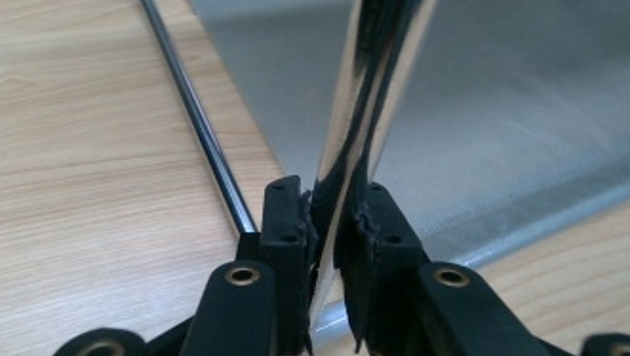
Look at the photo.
Operator: Range to pixel column 341, row 242?
Robot: 9.3 centimetres
Operator: Range to pixel column 594, row 138?
Robot: 25.1 centimetres
Operator: Range to pixel column 257, row 256?
Robot: 8.3 centimetres
Operator: Range to pixel column 56, row 265?
Robot: 15.6 centimetres
